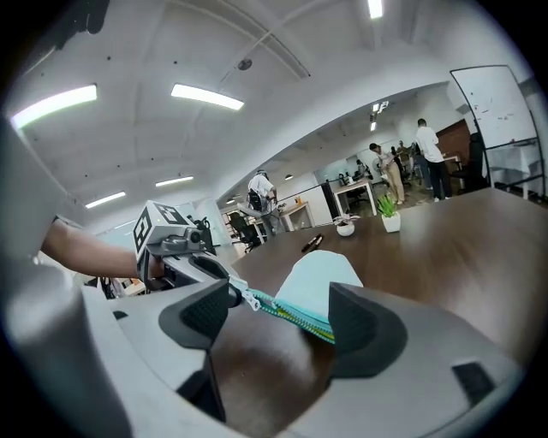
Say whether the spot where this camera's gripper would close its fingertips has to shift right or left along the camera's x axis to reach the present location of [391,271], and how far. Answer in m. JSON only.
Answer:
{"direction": "right", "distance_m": 0.232}

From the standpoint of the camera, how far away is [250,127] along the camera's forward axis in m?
3.13

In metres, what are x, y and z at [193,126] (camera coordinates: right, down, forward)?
(-2.163, -2.430, 2.553)

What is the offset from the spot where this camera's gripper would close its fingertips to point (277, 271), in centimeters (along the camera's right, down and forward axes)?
(0.7, 11.5, 29.8)

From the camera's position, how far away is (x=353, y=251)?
1.095 feet

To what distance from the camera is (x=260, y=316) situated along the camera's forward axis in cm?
23.7

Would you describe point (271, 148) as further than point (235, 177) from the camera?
No

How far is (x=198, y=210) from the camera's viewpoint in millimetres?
4996

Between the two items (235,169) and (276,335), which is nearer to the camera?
(276,335)

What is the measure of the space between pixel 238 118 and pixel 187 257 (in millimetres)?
4146

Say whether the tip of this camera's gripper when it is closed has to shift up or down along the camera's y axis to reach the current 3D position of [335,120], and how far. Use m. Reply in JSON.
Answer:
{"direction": "up", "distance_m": 2.049}

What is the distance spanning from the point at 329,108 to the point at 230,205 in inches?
218.00

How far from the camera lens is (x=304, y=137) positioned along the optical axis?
257.0cm

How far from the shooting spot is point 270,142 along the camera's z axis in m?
3.02

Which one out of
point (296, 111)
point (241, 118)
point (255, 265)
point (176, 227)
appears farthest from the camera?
point (241, 118)

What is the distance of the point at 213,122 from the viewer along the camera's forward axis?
2763 mm

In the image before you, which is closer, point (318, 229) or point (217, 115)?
point (318, 229)

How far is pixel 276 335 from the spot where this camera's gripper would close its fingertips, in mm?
161

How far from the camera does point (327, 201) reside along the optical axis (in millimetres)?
2711

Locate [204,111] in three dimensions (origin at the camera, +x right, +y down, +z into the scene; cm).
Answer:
(-174.0, -257.4, 227.7)

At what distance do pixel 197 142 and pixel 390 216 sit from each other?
4.61 m

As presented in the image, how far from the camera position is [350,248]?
353 millimetres

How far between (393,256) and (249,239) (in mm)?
3086

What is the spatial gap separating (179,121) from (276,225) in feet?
11.03

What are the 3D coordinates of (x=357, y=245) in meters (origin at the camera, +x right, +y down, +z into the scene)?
(0.238, 0.077, 0.348)

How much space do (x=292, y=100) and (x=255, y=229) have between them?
323.9 cm

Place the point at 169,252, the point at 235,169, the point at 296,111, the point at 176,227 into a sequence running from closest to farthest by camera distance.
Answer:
the point at 169,252 → the point at 176,227 → the point at 296,111 → the point at 235,169
